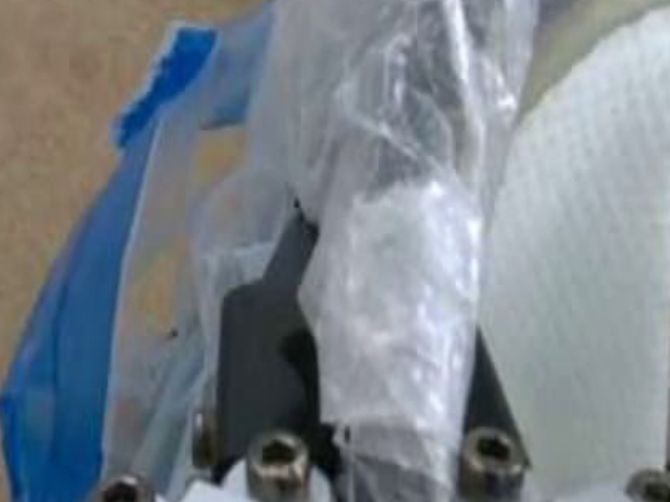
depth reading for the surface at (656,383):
17 centimeters.
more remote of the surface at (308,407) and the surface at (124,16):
The surface at (124,16).
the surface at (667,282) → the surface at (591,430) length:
3 centimeters.
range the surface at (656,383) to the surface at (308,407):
10 centimeters.
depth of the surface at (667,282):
17 centimeters.
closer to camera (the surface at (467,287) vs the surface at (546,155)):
The surface at (467,287).
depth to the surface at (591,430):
17 centimeters.
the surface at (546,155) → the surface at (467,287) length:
6 centimeters.
